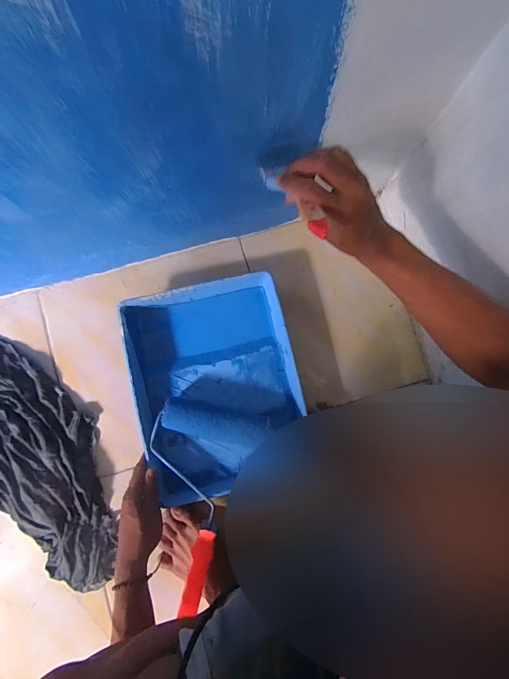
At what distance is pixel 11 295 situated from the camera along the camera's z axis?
58.1cm

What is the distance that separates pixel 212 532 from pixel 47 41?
0.569 m

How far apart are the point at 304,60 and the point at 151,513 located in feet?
1.910

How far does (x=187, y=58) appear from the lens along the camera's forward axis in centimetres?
26.3

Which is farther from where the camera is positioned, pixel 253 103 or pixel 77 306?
pixel 77 306

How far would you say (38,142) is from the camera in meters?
0.302

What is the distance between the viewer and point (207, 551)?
469 mm

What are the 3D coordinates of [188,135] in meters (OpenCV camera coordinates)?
(-0.073, -0.227, 0.348)

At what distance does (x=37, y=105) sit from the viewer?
269 millimetres

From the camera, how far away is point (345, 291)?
0.613 m

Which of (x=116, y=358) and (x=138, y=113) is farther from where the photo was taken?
(x=116, y=358)

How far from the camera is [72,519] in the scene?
0.516 meters

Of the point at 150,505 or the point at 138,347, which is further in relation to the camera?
the point at 138,347

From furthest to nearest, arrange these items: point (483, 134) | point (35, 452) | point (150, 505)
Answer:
1. point (35, 452)
2. point (150, 505)
3. point (483, 134)

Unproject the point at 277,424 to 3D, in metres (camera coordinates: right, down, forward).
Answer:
(0.040, 0.151, 0.552)

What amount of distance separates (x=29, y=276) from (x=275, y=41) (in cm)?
52.0

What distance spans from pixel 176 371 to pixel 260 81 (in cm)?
42.7

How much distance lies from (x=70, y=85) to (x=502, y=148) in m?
0.443

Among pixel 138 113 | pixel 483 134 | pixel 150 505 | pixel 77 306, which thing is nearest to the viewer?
pixel 138 113

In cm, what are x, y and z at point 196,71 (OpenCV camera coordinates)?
(-5.1, -23.7, 27.6)

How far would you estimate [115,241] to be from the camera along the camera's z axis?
511 mm

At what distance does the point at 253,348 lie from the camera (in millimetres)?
572

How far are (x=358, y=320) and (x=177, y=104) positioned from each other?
46.0 centimetres
